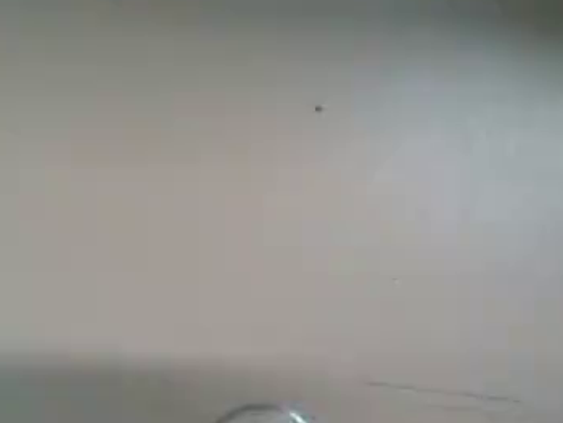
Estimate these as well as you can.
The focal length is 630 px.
**Question:** What is the distance between the camera and the spot at <280, 316>?
**Answer:** 19.8 cm

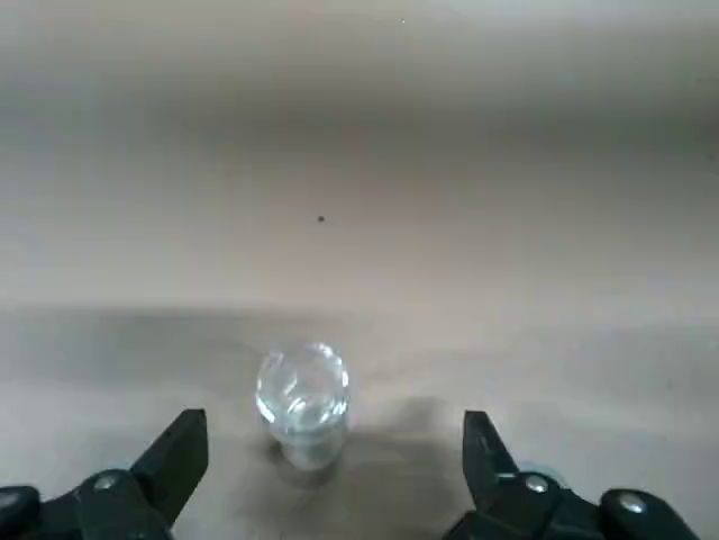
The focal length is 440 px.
**Question:** What is the distance between the camera and the spot at <236, 144>?
**Answer:** 24.6 cm

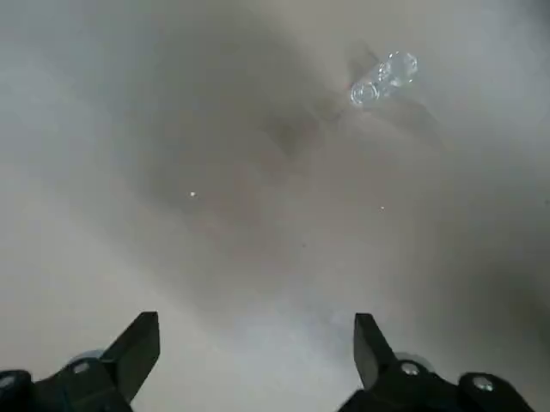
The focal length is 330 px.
**Question:** What is the distance between the camera and the spot at <143, 323>?
**Answer:** 12.6 cm

